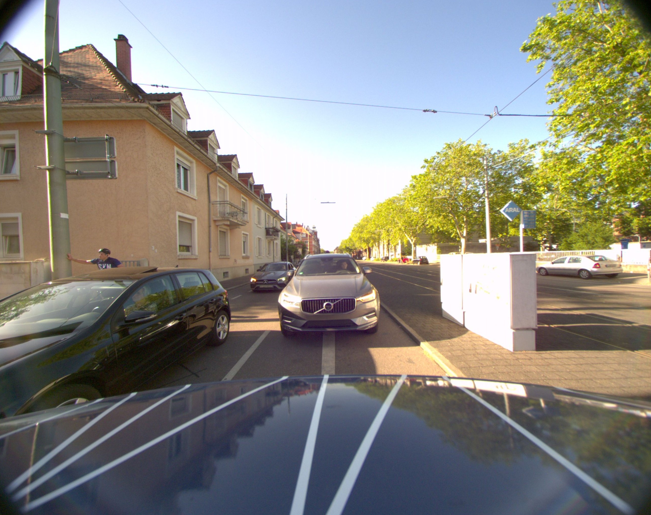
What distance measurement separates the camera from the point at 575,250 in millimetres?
22197

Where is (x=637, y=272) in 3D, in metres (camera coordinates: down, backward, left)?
(0.97, -14.42, -19.69)

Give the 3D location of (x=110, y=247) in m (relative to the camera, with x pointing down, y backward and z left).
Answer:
(-0.39, -9.28, 8.62)

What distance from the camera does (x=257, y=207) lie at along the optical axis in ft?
76.8

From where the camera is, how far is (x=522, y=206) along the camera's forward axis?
25.3 m

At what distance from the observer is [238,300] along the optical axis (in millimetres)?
9558

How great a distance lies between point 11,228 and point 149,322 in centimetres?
1258

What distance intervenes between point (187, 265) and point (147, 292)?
33.6 feet

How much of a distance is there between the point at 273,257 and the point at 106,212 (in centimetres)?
2072

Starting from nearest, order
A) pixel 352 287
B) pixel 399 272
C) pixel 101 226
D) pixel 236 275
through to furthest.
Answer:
pixel 352 287
pixel 101 226
pixel 236 275
pixel 399 272

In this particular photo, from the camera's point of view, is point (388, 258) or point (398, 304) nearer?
point (398, 304)

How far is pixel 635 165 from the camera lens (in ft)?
37.7

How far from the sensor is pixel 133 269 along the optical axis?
922 centimetres

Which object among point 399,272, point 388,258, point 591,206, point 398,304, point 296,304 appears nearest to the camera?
point 296,304

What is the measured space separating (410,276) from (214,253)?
13.3 m

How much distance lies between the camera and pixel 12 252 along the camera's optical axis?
9.81 meters

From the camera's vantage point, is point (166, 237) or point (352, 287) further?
point (166, 237)

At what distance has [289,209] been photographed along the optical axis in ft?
124

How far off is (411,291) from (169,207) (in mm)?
11520

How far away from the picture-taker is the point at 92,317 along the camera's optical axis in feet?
10.7

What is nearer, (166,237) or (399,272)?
(166,237)

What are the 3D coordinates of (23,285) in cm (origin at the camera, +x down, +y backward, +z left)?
(72, -581, 758)

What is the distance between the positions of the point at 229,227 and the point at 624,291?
20.9 meters
